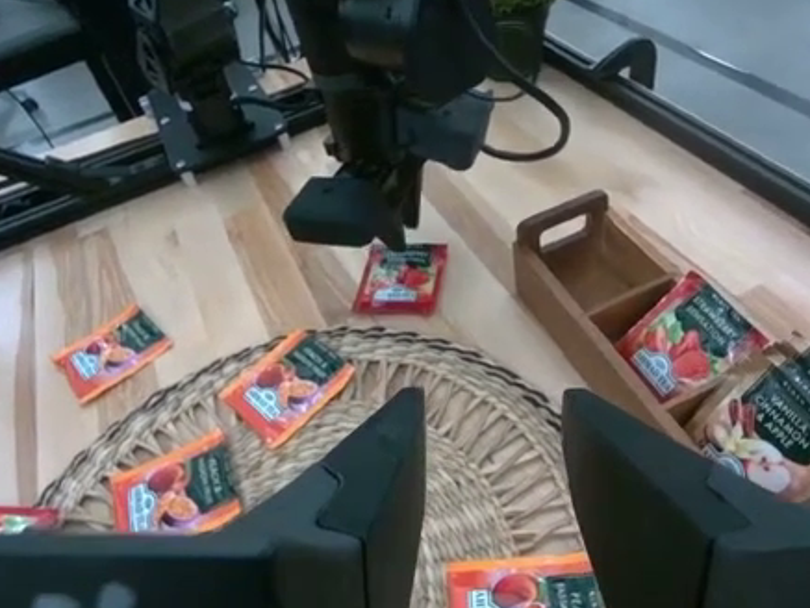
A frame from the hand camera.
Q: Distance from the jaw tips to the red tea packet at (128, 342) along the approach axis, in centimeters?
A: Approximately 33.6 centimeters.
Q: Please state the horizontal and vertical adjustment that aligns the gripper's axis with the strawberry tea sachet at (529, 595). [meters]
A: 0.035 meters to the right, 0.184 meters down.
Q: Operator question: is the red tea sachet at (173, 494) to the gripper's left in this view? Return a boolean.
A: True
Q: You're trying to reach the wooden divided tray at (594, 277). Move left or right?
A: Right.
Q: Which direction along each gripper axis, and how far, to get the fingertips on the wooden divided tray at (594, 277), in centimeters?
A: 10.3 centimeters to the right, 8.0 centimeters down, 32.6 centimeters forward.
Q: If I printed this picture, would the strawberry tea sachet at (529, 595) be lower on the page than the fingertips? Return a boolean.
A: True.
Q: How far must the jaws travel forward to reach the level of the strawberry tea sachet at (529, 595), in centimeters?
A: Approximately 13.4 centimeters.
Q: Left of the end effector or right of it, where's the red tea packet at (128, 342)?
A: Left.
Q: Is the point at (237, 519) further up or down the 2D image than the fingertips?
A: Down.
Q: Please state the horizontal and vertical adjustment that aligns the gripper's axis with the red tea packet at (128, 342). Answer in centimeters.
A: 25.4 centimeters to the left, 13.7 centimeters down.
